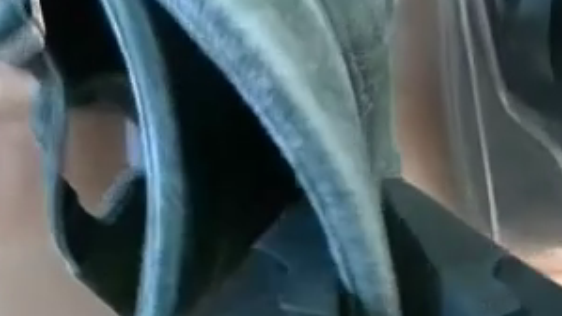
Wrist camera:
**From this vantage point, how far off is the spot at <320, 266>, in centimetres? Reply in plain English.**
Looking through the camera, the spot at <320, 266> is about 7.3 centimetres away.

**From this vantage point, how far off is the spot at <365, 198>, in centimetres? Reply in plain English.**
Looking through the camera, the spot at <365, 198> is about 7.9 centimetres away.

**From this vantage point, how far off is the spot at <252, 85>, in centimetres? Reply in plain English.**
Looking through the camera, the spot at <252, 85> is about 7.8 centimetres away.

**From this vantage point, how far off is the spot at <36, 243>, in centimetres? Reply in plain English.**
Looking through the camera, the spot at <36, 243> is about 21.8 centimetres away.

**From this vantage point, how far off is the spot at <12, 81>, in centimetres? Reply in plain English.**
Looking through the camera, the spot at <12, 81> is about 23.0 centimetres away.

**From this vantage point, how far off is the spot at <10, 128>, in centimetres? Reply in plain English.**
Looking through the camera, the spot at <10, 128> is about 22.5 centimetres away.

